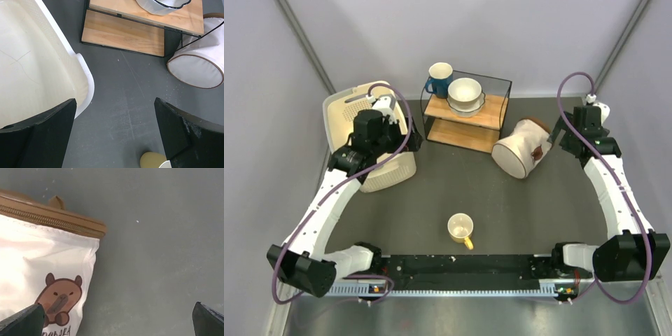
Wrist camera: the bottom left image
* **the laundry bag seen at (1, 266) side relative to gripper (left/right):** left
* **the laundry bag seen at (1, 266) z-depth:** 206 mm
